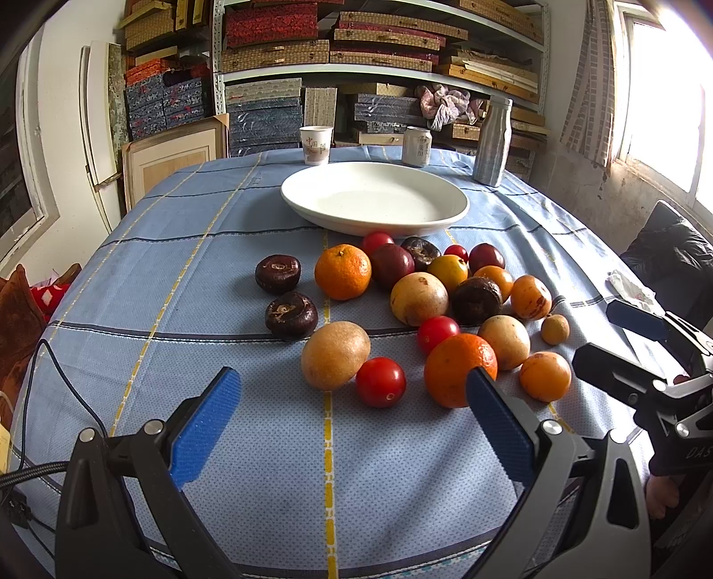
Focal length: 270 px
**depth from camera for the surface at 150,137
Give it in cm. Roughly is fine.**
97 cm

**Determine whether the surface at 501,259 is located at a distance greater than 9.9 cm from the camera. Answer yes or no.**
yes

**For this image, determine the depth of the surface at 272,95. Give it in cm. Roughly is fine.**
107 cm

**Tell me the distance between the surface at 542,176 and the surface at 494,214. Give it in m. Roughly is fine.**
1.53 m

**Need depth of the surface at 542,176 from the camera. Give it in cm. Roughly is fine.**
136 cm

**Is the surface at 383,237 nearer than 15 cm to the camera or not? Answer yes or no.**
no

